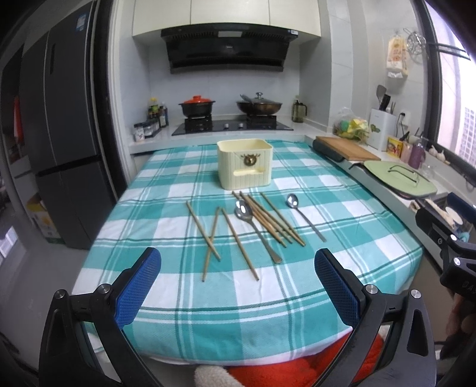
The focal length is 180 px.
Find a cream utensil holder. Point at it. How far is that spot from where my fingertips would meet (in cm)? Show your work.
Where the fingertips would meet: at (236, 245), depth ≈ 13.1 cm
Cream utensil holder: at (245, 161), depth ≈ 51.5 cm
Ahead = object depth - fingertip depth = 51.5 - 13.1 = 38.4 cm
Right of the fingertips ≈ 2.6 cm
Down from the fingertips ≈ -13.5 cm
Distance = sqrt(ahead^2 + right^2 + down^2) = sqrt(38.4^2 + 2.6^2 + (-13.5)^2) = 40.8 cm
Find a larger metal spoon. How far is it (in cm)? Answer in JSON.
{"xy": [243, 211], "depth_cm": 43.9}
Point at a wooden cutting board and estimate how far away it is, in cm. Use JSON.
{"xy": [344, 147], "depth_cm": 72.8}
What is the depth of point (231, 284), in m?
0.287
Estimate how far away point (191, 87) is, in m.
1.229
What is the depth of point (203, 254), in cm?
34.5
